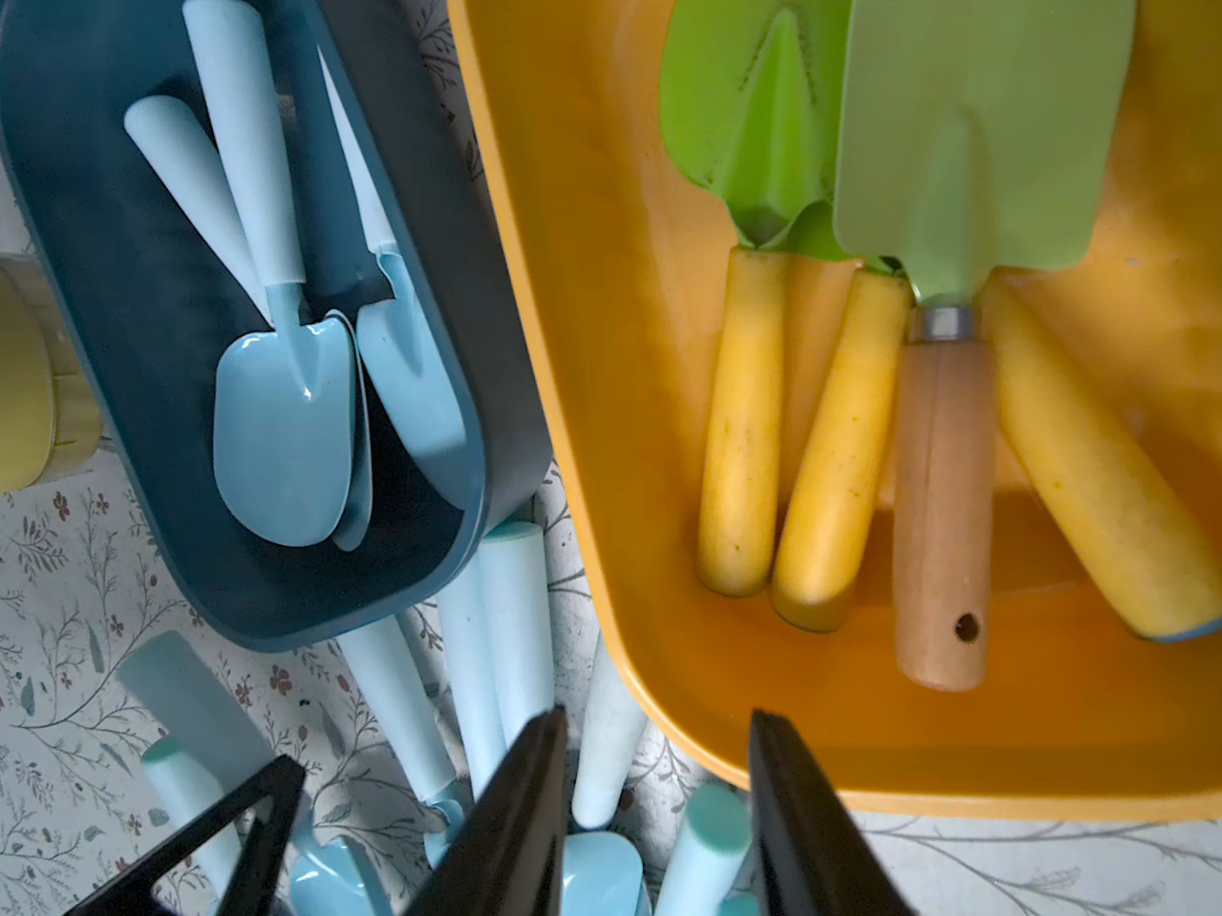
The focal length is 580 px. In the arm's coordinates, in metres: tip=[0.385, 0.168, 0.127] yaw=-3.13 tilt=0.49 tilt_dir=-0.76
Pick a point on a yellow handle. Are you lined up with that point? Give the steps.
Yellow handle: at (831, 505)
Going straight down, the gripper lands at: (774, 552)
Offset right in the image ≈ 0.017 m
Offset up in the image ≈ 0.017 m
Image right, in the arm's axes = (cos(yaw), sin(yaw)) = (cos(-3.13), sin(-3.13)) = (-1.000, -0.012)
Image up, in the arm's axes = (-sin(yaw), cos(yaw)) = (0.012, -1.000)
Move = offset right × image right + offset up × image up = 0.017 × (-1.000, -0.012) + 0.017 × (0.012, -1.000) = (-0.017, -0.017) m
Goal = tip + move = (0.385, 0.168) + (-0.017, -0.017) = (0.368, 0.151) m
Length of the move = √((-0.017)² + (-0.017)²) = 0.024 m
Lined up (within 0.02 m)? 0.024 ≥ 0.02, so no
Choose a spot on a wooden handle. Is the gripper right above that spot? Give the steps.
Wooden handle: at (947, 375)
Going straight down, the gripper lands at: (774, 552)
Offset right in the image ≈ 0.044 m
Offset up in the image ≈ 0.053 m
Image right, in the arm's axes = (cos(yaw), sin(yaw)) = (cos(-3.13), sin(-3.13)) = (-1.000, -0.012)
Image up, in the arm's axes = (-sin(yaw), cos(yaw)) = (0.012, -1.000)
Move = offset right × image right + offset up × image up = 0.044 × (-1.000, -0.012) + 0.053 × (0.012, -1.000) = (-0.043, -0.054) m
Goal = tip + move = (0.385, 0.168) + (-0.043, -0.054) = (0.342, 0.114) m
Length of the move = √((-0.043)² + (-0.054)²) = 0.069 m
Lined up (within 0.02 m)? 0.069 ≥ 0.02, so no
